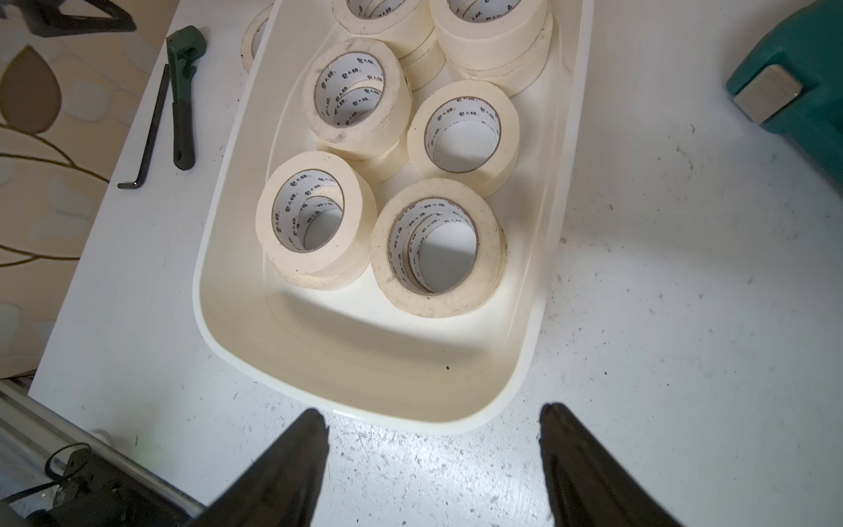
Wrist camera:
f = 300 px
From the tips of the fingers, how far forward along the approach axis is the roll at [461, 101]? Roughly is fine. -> Something like 11 in.
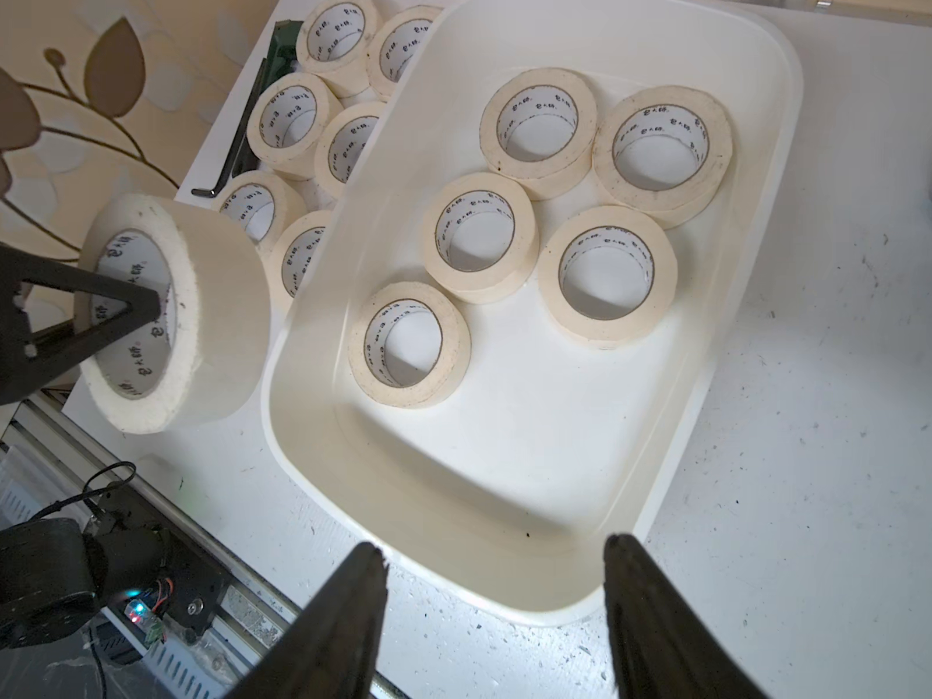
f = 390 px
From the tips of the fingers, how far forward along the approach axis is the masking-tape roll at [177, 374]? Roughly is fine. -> Something like 4 in.
